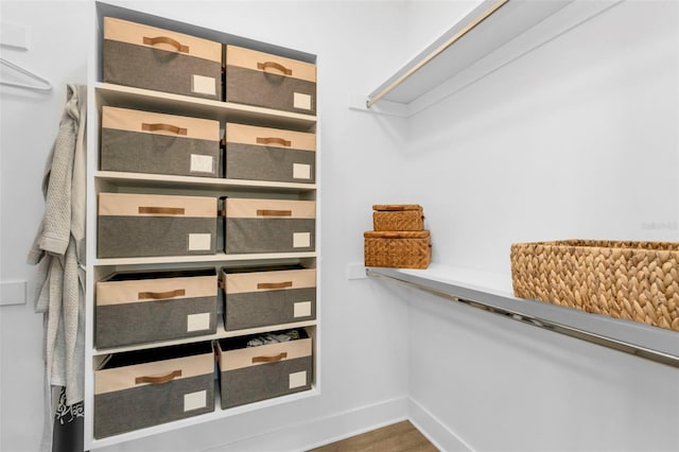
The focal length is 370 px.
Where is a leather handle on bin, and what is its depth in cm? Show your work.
Pixel: (168, 41)
Endpoints: (144, 37), (188, 48)
Span in pixels = sqrt((188 - 144)**2 + (48 - 37)**2) = 45 px
Actual span ~ 14.0 cm
Depth = focal length * actual span / span in pixels = 370 * 14.0 / 45 = 115.1 cm
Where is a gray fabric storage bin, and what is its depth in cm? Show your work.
Pixel: (155, 307)
Endpoints: (94, 316), (216, 296)
Span in pixels = sqrt((216 - 94)**2 + (316 - 296)**2) = 124 px
Actual span ~ 37.5 cm
Depth = focal length * actual span / span in pixels = 370 * 37.5 / 124 = 111.9 cm
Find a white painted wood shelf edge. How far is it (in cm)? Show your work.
Pixel: (205, 337)
Endpoints: (92, 352), (315, 320)
Span in pixels = sqrt((315 - 92)**2 + (352 - 320)**2) = 225 px
Actual span ~ 72.9 cm
Depth = focal length * actual span / span in pixels = 370 * 72.9 / 225 = 119.9 cm
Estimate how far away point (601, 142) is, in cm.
106.2
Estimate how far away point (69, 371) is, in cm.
111.9
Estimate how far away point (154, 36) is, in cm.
112.6
